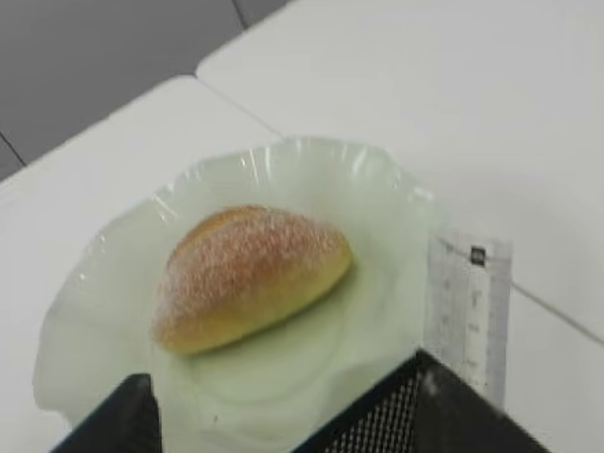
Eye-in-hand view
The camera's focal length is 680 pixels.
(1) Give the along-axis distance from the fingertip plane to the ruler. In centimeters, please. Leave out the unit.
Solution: 6.1
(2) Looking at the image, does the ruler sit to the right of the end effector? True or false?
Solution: true
